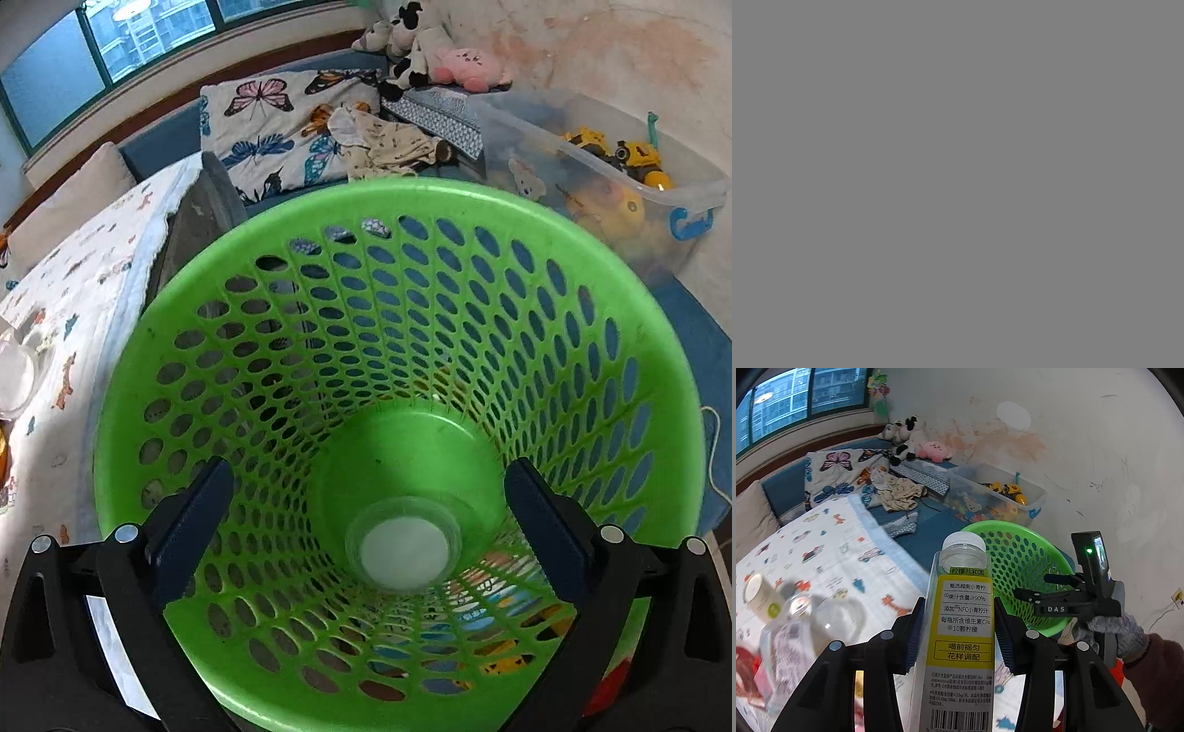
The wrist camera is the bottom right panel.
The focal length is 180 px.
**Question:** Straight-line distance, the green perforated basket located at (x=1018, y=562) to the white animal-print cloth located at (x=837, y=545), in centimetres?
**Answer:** approximately 42.8 centimetres

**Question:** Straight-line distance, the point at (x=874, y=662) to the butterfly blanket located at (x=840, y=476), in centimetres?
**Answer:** approximately 112.3 centimetres

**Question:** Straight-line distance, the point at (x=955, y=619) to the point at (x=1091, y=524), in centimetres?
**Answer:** approximately 92.5 centimetres

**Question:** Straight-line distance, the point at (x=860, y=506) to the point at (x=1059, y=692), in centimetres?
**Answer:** approximately 56.1 centimetres

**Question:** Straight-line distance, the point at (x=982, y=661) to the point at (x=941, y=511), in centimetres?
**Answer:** approximately 93.6 centimetres

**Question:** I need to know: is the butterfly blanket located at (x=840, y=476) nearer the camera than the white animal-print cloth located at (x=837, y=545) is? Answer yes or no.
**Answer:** no

